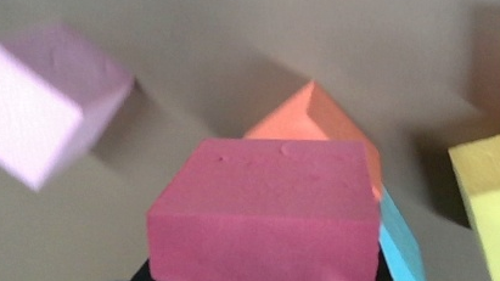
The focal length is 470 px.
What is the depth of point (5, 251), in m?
0.360
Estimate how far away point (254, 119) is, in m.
0.305
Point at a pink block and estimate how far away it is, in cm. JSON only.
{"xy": [41, 94], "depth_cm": 24.7}
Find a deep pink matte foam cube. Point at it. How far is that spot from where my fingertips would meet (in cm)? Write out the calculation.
Where the fingertips would meet: pixel (271, 272), depth: about 16.4 cm
Deep pink matte foam cube: pixel (265, 225), depth: about 11.8 cm
Ahead = object depth - fingertip depth = 11.8 - 16.4 = -4.6 cm
Right of the fingertips: about 0.2 cm
Down from the fingertips: about -2.9 cm
Total distance = sqrt(ahead^2 + right^2 + down^2) = sqrt((-4.6)^2 + 0.2^2 + (-2.9)^2) = 5.4 cm
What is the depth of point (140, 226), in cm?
33.9
